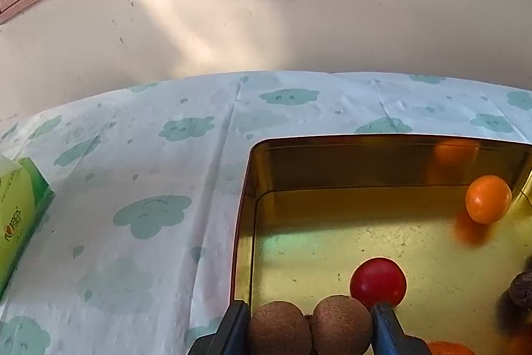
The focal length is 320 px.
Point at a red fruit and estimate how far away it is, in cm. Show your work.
Position in the image: (378, 280)
Edges: (349, 286), (405, 279)
Apparent size = sqrt((405 - 349)^2 + (286 - 279)^2) = 56 px
Real size ≈ 3.1 cm
Depth = focal length * real size / apparent size = 320 * 3.1 / 56 = 17.7 cm
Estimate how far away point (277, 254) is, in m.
0.208
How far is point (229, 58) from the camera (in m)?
0.494
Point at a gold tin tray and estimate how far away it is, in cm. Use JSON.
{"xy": [326, 204], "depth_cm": 23.6}
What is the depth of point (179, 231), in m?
0.222
